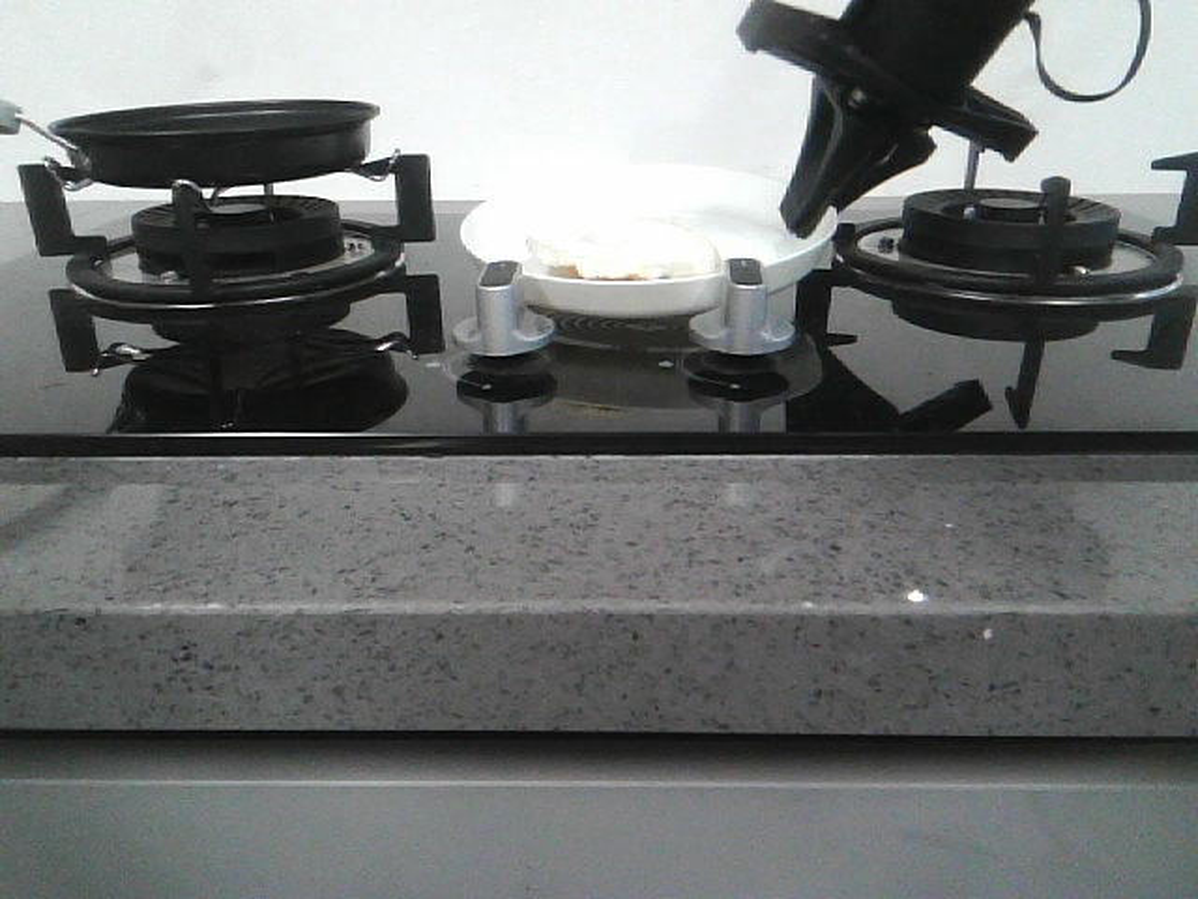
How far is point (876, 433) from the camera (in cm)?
31.0
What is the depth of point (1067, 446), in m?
0.307
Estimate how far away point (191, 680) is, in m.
0.243
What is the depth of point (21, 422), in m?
0.878
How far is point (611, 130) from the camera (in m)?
0.764
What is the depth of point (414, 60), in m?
0.750
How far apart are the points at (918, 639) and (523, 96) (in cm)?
64.0
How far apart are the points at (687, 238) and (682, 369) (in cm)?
16.5
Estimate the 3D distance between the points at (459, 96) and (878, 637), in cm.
65.2
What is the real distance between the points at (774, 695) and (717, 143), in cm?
61.5
